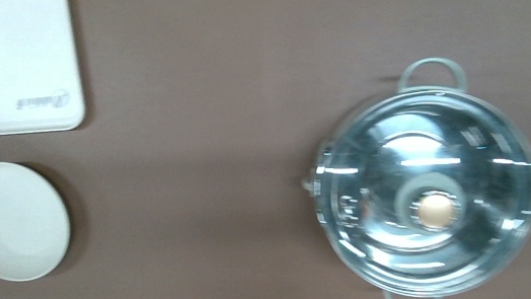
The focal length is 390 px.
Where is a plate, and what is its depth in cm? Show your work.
Pixel: (17, 222)
Edge pixels: (23, 166), (23, 281)
Apparent span = 281 - 166 = 115 px
Physical span ≈ 19.1 cm
Depth = focal length · physical span / apparent span = 390 · 19.1 / 115 = 64.8 cm
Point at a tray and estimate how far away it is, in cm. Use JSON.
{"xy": [22, 58], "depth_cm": 59.3}
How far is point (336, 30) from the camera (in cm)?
54.3
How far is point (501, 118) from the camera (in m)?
0.445
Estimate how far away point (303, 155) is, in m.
0.581
